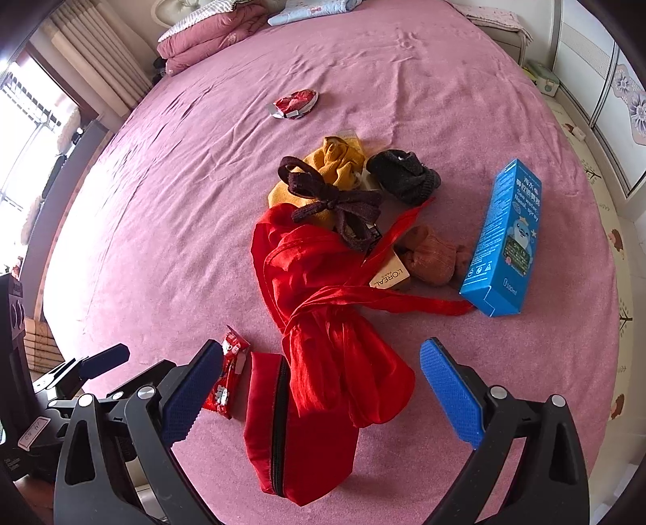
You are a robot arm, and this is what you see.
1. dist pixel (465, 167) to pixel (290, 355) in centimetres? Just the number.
30.6
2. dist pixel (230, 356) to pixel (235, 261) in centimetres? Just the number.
12.4
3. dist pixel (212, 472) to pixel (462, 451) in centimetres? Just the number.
29.3
